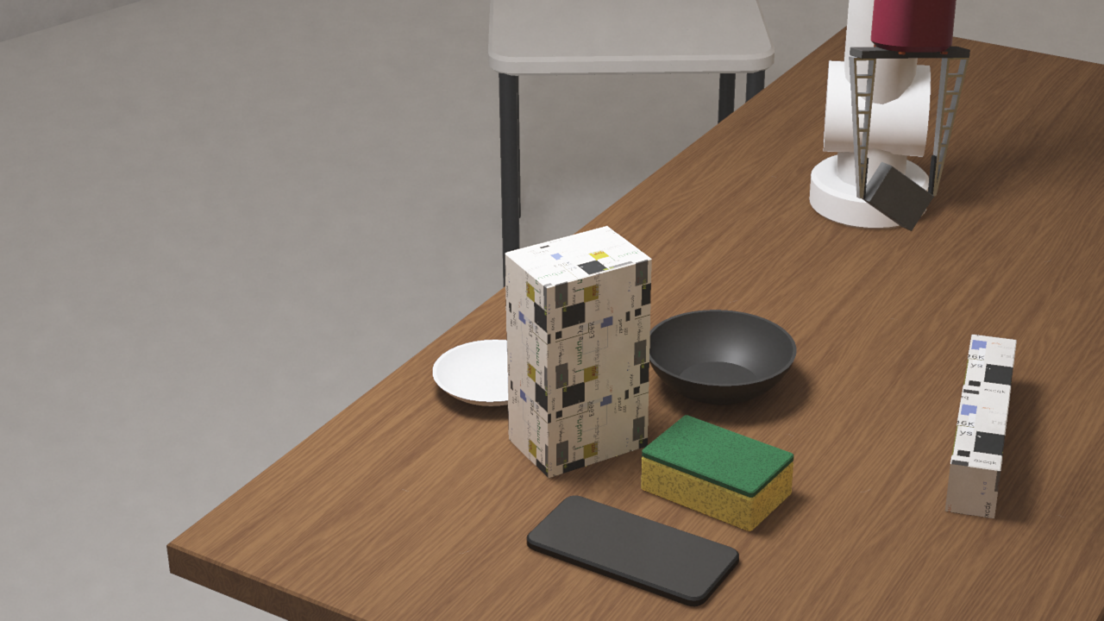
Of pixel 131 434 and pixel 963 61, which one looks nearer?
pixel 963 61

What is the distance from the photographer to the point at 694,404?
5.136 ft

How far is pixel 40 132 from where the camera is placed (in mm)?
3720

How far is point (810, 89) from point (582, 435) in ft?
2.768

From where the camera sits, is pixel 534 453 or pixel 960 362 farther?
pixel 960 362

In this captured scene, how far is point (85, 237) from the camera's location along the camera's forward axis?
10.845 ft

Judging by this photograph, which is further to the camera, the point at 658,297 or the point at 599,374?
the point at 658,297

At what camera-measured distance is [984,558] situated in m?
1.374

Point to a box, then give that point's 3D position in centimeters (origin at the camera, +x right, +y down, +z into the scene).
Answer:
(578,349), at (2.0, 3.0, 142.8)

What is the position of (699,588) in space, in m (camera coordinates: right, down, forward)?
(0.106, 0.200, 1.331)

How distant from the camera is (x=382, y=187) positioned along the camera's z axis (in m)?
3.482

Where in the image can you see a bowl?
(475,373)

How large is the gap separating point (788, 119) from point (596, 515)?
0.817m

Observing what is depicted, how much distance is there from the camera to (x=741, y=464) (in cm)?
141.8

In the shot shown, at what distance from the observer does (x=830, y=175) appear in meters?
1.884

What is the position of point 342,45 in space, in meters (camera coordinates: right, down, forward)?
(-0.467, -0.593, 4.138)

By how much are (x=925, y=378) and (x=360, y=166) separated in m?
2.108

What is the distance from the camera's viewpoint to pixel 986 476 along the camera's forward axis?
4.599ft

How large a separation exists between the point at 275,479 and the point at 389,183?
2.063 metres
